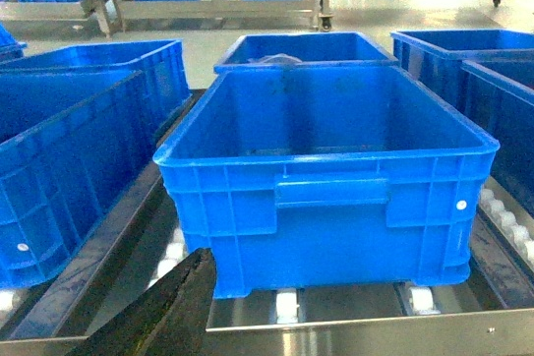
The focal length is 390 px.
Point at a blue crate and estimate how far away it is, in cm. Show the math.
Pixel: (337, 174)
Edges: (166, 187), (489, 167)
Apparent span = √((489 − 166)² + (187 − 167)²) = 324 px
Actual span ≈ 30.7 cm
Distance from the camera = focal length × actual span / apparent span = 390 × 30.7 / 324 = 37.0 cm
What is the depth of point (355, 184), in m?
0.358
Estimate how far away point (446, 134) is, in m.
0.480
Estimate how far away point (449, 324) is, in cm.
39.4
